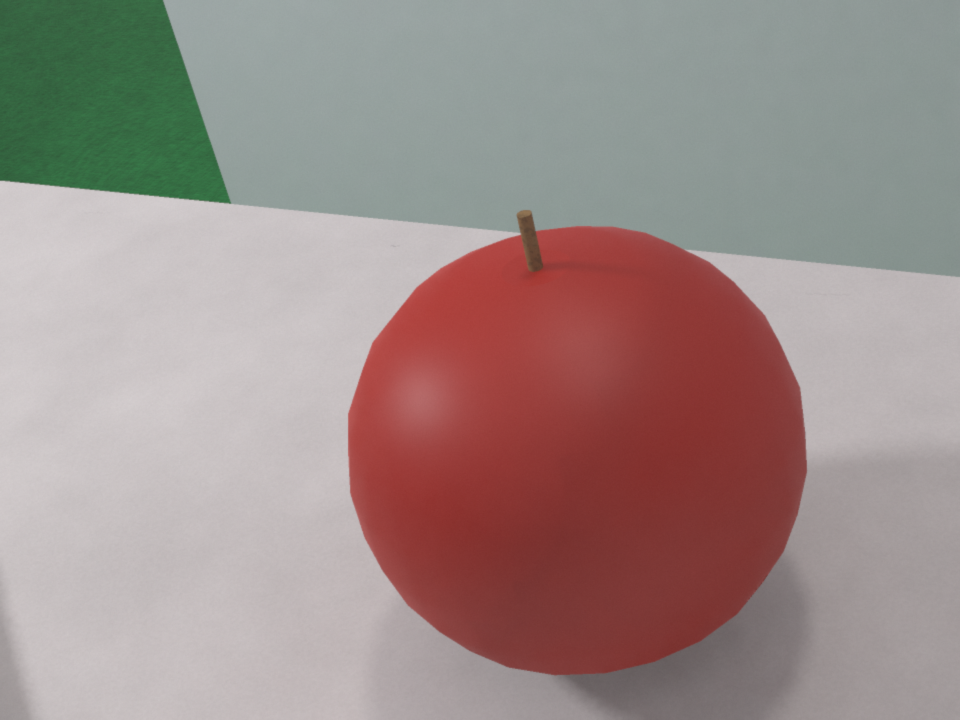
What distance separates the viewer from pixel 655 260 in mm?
247

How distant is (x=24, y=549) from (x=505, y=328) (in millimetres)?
156

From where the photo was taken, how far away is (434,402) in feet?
0.773

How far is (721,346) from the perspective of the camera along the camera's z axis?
0.237m

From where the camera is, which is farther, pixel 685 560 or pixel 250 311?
pixel 250 311

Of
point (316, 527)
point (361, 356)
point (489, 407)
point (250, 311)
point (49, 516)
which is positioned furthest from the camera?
point (250, 311)

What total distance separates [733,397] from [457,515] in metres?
0.047

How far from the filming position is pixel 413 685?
0.277m

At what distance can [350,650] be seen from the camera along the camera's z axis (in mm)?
289

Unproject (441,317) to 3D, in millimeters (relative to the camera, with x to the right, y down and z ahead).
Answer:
(-6, -7, 244)

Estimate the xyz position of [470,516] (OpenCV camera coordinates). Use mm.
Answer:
(-1, 24, 231)

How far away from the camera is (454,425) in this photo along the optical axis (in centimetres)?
23.2

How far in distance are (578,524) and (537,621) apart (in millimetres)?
20

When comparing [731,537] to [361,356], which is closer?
[731,537]

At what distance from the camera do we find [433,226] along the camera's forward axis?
43.0 cm

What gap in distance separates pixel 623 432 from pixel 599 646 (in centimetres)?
3.7

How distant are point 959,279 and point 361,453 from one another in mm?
170

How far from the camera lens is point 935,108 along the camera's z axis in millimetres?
692

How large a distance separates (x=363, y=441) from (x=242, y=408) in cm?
12.7

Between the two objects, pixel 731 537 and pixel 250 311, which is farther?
pixel 250 311

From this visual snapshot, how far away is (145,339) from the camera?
410 millimetres

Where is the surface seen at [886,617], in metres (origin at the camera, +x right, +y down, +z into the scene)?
(0.072, 0.046, 0.267)

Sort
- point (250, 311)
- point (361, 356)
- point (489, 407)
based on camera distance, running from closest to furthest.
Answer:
point (489, 407) < point (361, 356) < point (250, 311)
